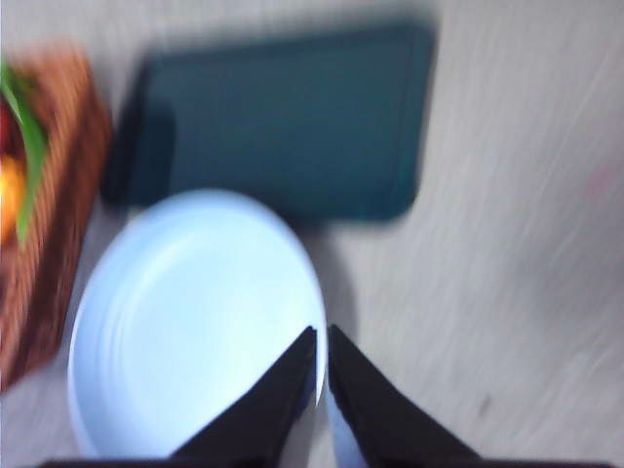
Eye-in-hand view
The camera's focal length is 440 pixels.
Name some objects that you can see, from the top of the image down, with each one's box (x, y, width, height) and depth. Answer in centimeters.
dark green tray: [103, 22, 331, 198], 29.8 cm
brown wicker basket: [0, 46, 111, 344], 32.2 cm
green leaf vegetable: [0, 61, 47, 185], 35.6 cm
orange fruit: [0, 154, 26, 91], 37.0 cm

